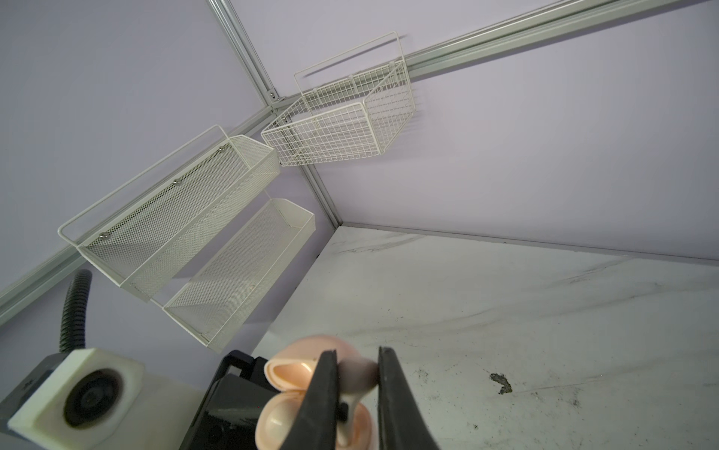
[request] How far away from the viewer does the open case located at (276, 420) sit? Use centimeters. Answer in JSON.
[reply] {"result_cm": 9.4}
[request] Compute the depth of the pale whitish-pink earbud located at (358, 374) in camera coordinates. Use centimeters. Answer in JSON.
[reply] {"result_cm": 9.0}
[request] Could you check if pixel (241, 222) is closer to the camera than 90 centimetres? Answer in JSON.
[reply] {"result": true}
